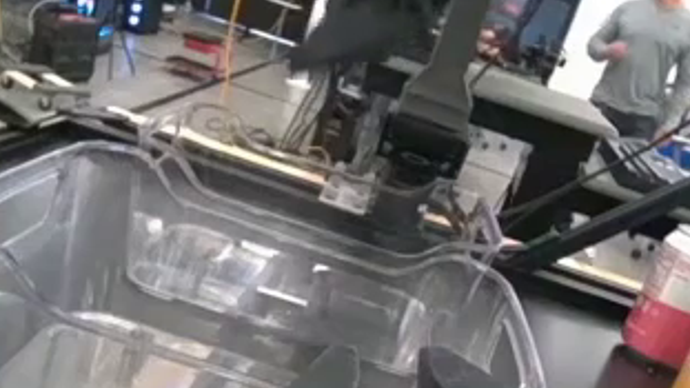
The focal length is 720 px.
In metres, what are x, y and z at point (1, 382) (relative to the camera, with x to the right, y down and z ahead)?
(-0.169, 0.093, 0.342)

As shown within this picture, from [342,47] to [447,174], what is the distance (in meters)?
0.336

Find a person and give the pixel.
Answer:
(648, 49)

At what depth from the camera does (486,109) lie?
1.293 metres

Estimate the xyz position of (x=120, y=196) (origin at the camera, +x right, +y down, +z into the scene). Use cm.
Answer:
(-14.4, 0.2, 46.0)

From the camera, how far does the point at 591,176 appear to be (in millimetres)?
1167

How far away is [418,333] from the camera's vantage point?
19.98 inches

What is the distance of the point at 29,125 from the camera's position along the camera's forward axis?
28.15 inches

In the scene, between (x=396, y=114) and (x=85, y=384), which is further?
(x=396, y=114)

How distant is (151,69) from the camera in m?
4.950

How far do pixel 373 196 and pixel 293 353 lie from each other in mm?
304

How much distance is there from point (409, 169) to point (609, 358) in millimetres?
266

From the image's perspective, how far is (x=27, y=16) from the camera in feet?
14.423

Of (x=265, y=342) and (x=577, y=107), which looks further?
(x=577, y=107)

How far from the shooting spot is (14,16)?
14.422 ft

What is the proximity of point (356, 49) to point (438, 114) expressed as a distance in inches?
11.35

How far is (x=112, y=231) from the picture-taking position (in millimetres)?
465

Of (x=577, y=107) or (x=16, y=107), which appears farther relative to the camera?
(x=577, y=107)
